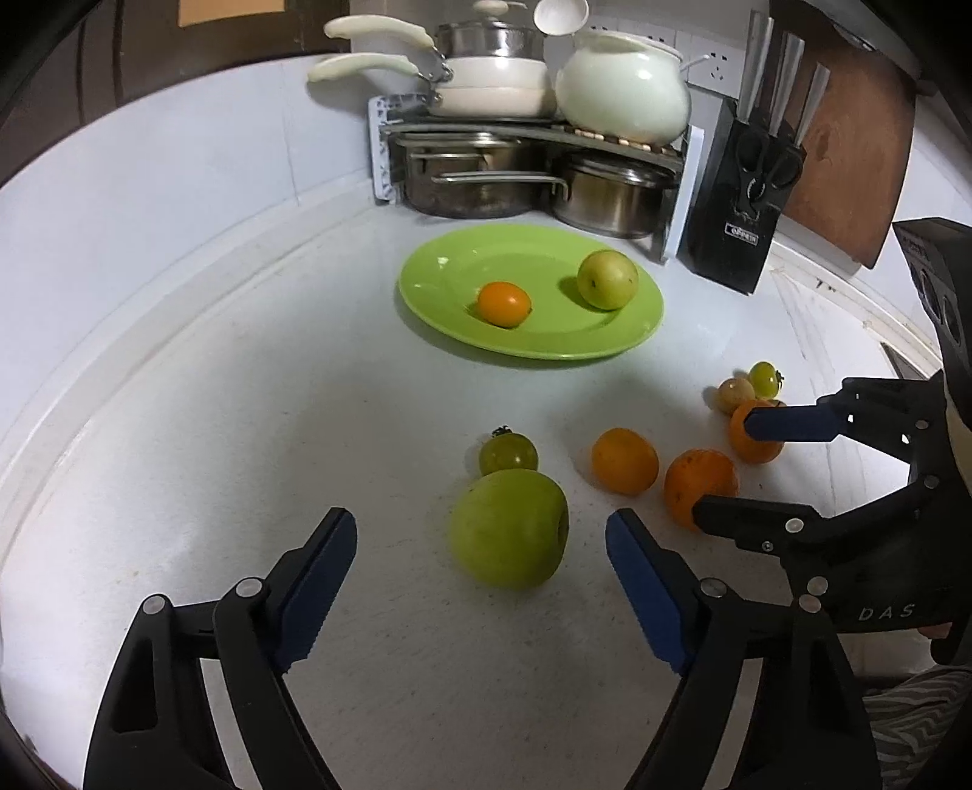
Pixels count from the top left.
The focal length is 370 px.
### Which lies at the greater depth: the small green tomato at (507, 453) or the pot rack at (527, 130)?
The pot rack

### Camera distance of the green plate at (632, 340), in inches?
9.5 in

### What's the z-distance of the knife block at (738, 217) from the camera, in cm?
30.0 cm

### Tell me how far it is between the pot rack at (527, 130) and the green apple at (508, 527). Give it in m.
0.398 m

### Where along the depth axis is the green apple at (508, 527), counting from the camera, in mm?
126 mm

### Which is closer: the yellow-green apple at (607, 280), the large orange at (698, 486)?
The large orange

